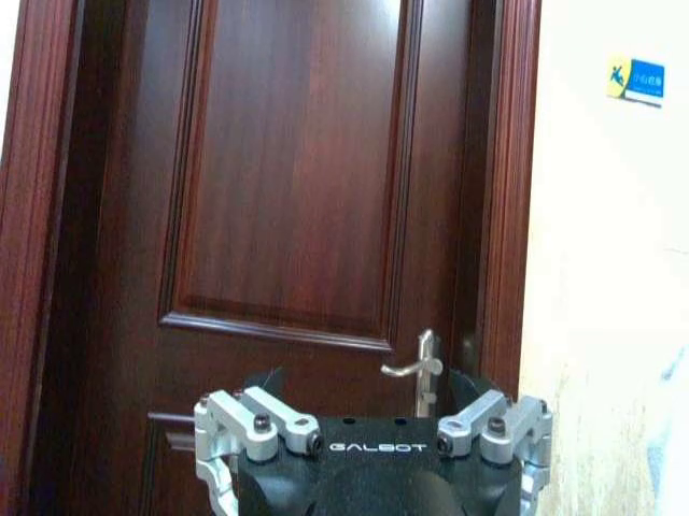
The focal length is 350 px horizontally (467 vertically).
**Tell me the distance between the camera and the spot at pixel (501,245).**
~58.2 cm

**Estimate the camera's range to the spot at pixel (37,316).**
~48.2 cm

**Report the point-to-point distance between the spot at pixel (311,241) and the spot at pixel (546,84).**
~47.0 cm

**Say the depth of the spot at pixel (465,361).**
~60.9 cm

**How far does the spot at pixel (311,241) lie from the point of view of this shot?**
~64.7 cm

**What distance is the spot at pixel (328,407) from the camera at?**
~62.9 cm

